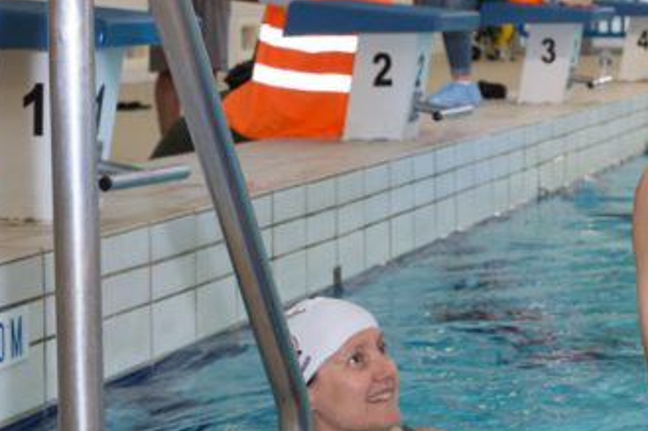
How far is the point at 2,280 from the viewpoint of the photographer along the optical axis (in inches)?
149

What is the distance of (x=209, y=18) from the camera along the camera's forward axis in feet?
24.6

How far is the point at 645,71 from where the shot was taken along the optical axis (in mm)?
11871

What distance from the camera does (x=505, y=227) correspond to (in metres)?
7.10

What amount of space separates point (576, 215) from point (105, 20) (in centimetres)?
367

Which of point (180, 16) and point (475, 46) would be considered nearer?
point (180, 16)

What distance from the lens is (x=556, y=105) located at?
9.21m

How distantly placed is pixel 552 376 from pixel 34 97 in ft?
5.19

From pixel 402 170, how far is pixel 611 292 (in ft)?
3.22

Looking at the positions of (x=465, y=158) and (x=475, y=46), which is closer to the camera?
(x=465, y=158)

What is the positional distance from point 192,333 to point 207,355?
0.08 metres

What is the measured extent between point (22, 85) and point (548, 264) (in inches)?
96.3

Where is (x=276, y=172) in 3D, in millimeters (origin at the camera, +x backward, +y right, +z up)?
(-5684, -157, 146)

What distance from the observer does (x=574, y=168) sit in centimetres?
857

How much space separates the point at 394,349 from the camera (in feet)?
16.2

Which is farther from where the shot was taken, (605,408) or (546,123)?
(546,123)

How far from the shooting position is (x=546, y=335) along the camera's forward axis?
5.11 metres

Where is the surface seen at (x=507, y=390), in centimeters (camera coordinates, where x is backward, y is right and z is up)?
(-450, 49, -47)

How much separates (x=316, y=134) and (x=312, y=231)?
5.02ft

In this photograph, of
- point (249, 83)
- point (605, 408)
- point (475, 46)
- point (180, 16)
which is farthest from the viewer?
point (475, 46)

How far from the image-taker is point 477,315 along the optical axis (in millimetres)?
5372

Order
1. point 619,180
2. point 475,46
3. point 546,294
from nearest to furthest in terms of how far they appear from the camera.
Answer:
1. point 546,294
2. point 619,180
3. point 475,46

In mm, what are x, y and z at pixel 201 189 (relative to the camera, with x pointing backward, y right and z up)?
(-5101, -364, 78)
